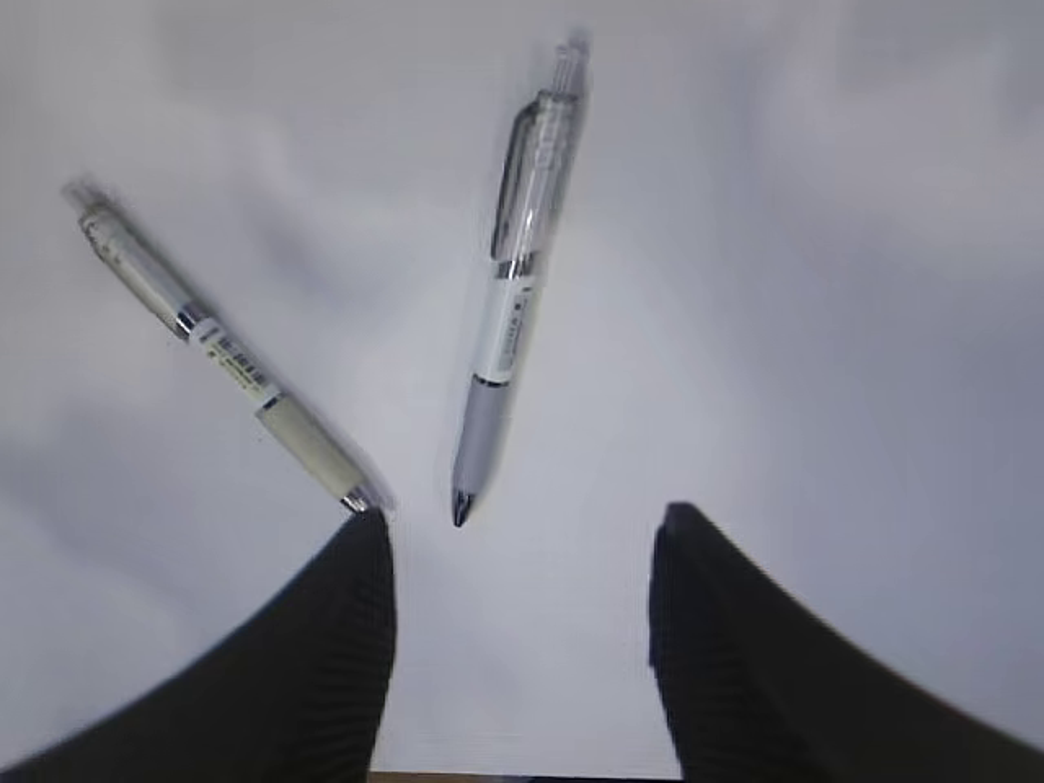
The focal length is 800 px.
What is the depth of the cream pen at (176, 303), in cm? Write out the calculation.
Physical size ≈ 14.7 cm
Endpoints: (67, 188), (370, 507)
Apparent size = √((370 - 67)² + (507 - 188)²) = 440 px
Depth = focal length · physical size / apparent size = 800 · 14.7 / 440 = 26.7 cm
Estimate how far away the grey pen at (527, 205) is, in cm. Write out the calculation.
Physical size ≈ 14.4 cm
Endpoints: (452, 509), (569, 40)
Apparent size = √((569 - 452)² + (509 - 40)²) = 483 px
Depth = focal length · physical size / apparent size = 800 · 14.4 / 483 = 23.9 cm
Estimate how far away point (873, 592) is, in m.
0.24
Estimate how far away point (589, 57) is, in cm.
21.1
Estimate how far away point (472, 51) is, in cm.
21.8
